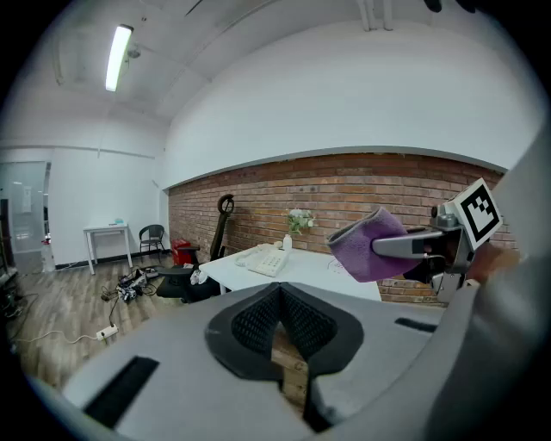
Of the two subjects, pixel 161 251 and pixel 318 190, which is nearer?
pixel 318 190

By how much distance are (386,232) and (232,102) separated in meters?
1.73

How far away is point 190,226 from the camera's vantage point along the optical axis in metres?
1.82

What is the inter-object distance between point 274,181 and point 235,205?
492 millimetres

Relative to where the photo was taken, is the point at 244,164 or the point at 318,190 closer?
the point at 318,190

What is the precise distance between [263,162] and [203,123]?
1234 mm

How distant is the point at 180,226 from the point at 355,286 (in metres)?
2.62

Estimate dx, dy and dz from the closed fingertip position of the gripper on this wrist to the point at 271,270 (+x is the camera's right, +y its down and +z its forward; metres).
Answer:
(-0.031, 0.180, 0.456)

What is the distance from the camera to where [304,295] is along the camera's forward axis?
3.35 inches

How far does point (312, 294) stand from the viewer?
0.09 metres

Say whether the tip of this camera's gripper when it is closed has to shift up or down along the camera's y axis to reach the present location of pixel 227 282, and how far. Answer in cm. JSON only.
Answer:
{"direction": "down", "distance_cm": 20.9}

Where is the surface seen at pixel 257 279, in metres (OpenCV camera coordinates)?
(-0.082, 0.262, 0.533)

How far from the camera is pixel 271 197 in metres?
1.06

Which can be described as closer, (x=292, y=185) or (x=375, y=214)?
(x=375, y=214)

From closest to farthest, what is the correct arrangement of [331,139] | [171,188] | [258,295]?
[258,295] → [331,139] → [171,188]

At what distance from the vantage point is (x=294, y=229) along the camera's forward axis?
0.85 metres

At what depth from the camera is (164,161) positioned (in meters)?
2.22

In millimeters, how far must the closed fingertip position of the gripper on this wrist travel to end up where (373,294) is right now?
514

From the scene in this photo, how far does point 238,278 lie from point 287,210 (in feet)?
2.06

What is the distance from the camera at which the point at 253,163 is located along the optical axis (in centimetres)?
103.4

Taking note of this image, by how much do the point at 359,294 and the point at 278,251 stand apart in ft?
1.47

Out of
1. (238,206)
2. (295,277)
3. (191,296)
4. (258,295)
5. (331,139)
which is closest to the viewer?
(258,295)

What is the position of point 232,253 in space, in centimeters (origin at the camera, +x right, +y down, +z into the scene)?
(-47.1, 36.8, 133.3)

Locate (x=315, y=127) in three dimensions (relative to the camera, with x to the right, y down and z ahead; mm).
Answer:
(248, -593, 711)

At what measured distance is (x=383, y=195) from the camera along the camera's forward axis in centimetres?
66.8

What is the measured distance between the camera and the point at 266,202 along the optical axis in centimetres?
109.2

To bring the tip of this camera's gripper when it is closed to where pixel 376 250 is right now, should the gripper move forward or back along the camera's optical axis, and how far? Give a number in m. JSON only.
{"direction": "forward", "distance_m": 0.060}
